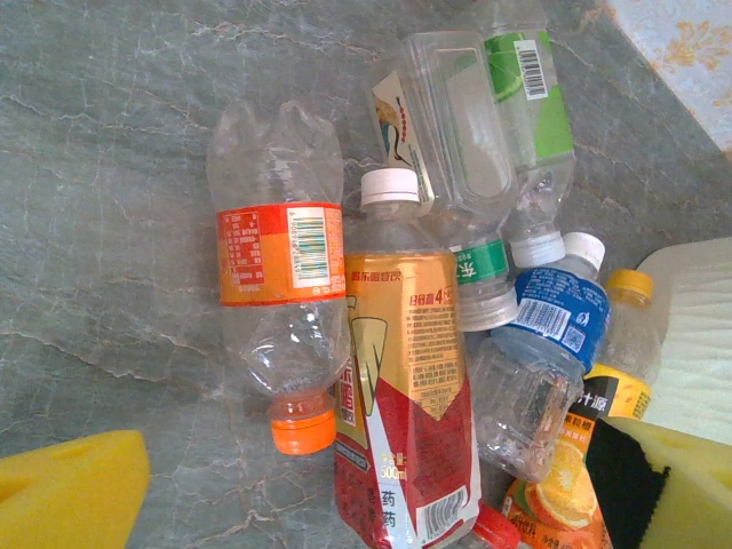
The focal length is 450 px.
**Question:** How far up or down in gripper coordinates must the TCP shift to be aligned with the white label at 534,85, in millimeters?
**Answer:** up by 59

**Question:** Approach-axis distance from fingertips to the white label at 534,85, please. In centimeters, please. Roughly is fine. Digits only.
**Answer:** 21

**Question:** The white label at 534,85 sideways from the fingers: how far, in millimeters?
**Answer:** right by 96

